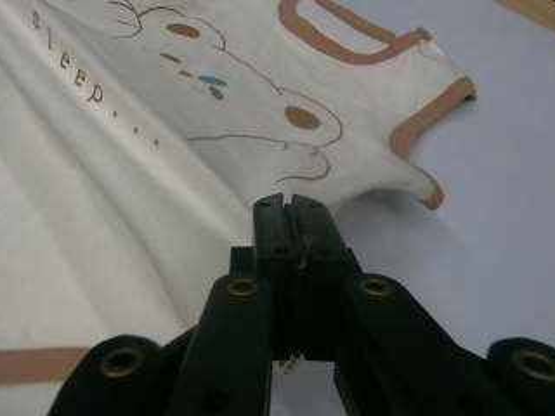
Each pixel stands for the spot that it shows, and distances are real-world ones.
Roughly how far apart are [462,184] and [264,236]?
164 mm

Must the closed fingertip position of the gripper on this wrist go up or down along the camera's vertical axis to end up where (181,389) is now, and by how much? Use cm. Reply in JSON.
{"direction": "down", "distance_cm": 1.8}

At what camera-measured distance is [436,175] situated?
214mm

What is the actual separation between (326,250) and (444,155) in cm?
17.0

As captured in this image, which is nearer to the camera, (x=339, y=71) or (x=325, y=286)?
(x=325, y=286)

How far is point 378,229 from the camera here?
191 millimetres

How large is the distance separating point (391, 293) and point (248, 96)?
0.609 feet

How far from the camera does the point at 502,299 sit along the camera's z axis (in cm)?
17.8

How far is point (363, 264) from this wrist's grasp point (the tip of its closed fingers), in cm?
8.0

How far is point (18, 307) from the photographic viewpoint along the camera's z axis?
0.150 metres

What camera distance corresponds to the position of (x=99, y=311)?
153 millimetres

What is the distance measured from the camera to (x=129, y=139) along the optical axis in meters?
0.148

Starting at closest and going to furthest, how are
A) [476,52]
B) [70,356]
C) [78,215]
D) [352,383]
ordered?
[352,383]
[70,356]
[78,215]
[476,52]

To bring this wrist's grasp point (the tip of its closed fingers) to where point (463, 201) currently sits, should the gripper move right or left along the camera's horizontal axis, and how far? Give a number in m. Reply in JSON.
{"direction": "right", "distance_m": 0.098}

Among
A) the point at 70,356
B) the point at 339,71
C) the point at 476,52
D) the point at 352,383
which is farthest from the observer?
the point at 476,52

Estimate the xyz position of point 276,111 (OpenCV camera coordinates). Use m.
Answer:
(-0.001, -0.058, 0.229)

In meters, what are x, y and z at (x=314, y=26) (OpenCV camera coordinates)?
(0.028, -0.137, 0.287)

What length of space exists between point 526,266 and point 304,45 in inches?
7.69

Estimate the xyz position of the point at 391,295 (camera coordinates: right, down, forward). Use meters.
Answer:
(0.021, 0.016, 0.071)

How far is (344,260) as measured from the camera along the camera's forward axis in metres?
0.077

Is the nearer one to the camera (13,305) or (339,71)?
(13,305)

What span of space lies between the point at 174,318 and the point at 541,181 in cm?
21.1

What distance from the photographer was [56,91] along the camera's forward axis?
16.5 cm

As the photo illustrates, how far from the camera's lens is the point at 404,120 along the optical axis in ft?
0.785

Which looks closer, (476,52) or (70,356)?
(70,356)

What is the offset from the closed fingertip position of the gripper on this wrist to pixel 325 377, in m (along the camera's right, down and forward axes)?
(0.018, 0.059, 0.035)

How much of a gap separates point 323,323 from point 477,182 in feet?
0.563
